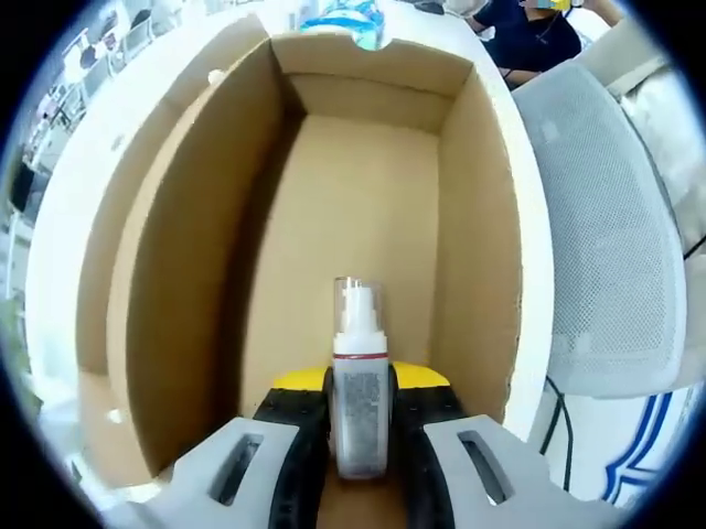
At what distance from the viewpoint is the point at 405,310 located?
157mm

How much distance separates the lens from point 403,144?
0.618 feet

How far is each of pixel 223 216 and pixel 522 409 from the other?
293 mm

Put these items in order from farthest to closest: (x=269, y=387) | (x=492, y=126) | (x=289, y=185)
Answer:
1. (x=289, y=185)
2. (x=269, y=387)
3. (x=492, y=126)

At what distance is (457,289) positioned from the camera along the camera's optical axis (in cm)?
12.6

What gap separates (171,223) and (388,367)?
0.129 m

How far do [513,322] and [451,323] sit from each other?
5.5 cm

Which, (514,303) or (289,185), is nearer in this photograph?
(514,303)

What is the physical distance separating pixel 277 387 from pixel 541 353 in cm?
22.3

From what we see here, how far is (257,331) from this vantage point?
0.143 meters

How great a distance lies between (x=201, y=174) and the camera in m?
0.096

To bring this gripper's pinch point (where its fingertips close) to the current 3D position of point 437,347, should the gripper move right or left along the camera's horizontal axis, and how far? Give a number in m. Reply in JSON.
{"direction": "right", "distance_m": 0.051}

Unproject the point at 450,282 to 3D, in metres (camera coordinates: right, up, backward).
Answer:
(0.055, -0.013, -0.137)

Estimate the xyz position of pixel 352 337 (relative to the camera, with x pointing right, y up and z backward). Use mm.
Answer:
(-4, -37, -109)

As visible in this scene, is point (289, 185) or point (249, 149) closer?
point (249, 149)

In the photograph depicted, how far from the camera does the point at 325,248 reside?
0.526ft

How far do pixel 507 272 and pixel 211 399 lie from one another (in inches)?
7.49

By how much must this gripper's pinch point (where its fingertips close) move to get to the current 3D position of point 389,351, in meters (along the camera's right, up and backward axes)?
(0.022, -0.010, -0.026)

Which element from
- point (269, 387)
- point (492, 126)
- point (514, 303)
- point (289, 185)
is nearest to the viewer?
point (514, 303)

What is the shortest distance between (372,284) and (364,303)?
4.3 cm

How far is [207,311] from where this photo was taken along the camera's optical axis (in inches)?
4.73

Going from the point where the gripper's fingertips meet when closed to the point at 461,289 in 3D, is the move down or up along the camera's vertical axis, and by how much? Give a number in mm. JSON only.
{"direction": "up", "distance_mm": 36}

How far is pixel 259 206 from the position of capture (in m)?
0.161

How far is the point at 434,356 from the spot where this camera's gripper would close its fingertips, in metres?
0.054

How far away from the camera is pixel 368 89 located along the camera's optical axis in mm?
152

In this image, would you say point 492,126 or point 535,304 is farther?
point 535,304

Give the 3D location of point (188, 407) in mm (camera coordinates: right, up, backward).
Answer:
(-103, -86, -88)
